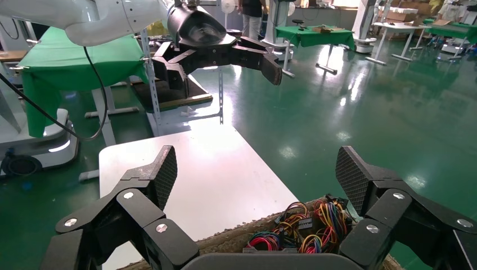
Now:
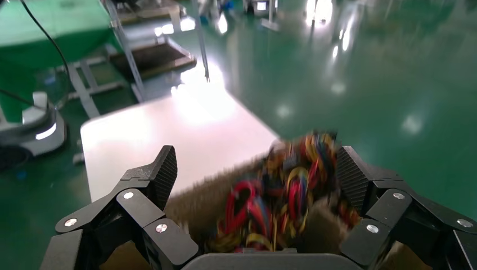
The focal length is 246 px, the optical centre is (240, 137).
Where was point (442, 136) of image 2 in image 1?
[445, 200]
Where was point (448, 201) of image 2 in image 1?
hidden
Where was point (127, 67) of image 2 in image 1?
[148, 96]
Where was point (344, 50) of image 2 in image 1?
[352, 101]
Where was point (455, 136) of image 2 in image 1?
[458, 202]
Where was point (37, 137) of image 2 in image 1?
[50, 150]
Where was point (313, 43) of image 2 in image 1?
[323, 92]
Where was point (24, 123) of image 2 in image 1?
[43, 137]
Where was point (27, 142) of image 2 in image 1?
[40, 153]
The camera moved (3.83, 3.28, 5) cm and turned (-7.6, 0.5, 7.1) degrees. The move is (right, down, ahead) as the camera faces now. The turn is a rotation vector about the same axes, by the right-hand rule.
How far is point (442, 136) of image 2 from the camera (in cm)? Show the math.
Match in image 1: (445, 200)
Lens distortion: small
Corrected for the turn = (445, 200) rotated by (7.6, -0.5, -7.1) degrees = (442, 141)
Shift in y = 141 - 136 = 5 px, too small to triangulate
Depth by eye ≈ 164.8 cm
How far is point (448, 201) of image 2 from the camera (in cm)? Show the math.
Match in image 1: hidden, so can't triangulate
Depth by eye ≈ 128.9 cm
